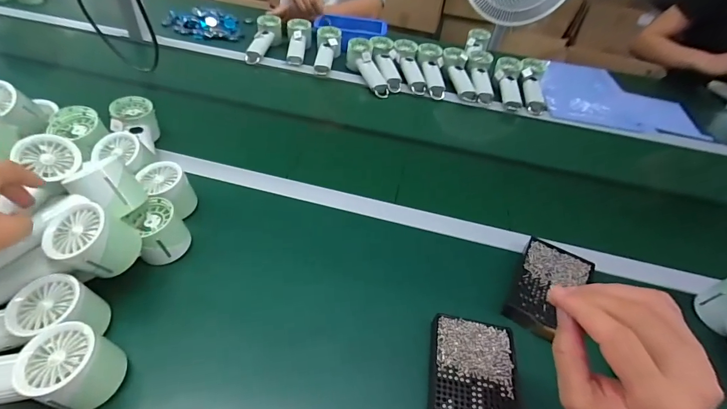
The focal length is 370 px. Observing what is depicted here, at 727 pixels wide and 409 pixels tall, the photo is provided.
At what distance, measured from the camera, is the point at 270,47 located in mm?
1052

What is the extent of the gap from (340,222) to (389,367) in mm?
209

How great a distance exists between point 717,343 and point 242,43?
3.951 feet

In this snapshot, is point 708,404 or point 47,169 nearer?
point 708,404

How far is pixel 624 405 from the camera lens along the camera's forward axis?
238 mm

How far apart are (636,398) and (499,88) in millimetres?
814

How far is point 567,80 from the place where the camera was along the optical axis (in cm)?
124.9

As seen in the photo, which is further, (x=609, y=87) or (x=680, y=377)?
(x=609, y=87)

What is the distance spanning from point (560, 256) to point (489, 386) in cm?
22.9

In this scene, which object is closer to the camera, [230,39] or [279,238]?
[279,238]

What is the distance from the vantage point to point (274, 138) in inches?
49.59

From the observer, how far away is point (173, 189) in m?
0.492

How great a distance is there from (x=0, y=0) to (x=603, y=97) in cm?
183.2

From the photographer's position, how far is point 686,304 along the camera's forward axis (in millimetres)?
506

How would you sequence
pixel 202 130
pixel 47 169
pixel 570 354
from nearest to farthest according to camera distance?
pixel 570 354, pixel 47 169, pixel 202 130

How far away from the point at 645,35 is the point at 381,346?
4.278 ft

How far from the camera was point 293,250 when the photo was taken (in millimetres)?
553

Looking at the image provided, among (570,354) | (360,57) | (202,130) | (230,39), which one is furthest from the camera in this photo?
(202,130)

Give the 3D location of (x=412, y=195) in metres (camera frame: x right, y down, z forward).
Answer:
(0.222, -0.040, 1.657)

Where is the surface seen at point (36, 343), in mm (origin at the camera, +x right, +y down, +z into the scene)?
(-292, 124, 331)

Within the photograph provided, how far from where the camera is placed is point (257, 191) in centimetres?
56.4

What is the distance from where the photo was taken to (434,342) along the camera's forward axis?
16.29 inches

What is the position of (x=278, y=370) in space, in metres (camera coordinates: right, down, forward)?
(-0.117, 0.231, 0.514)
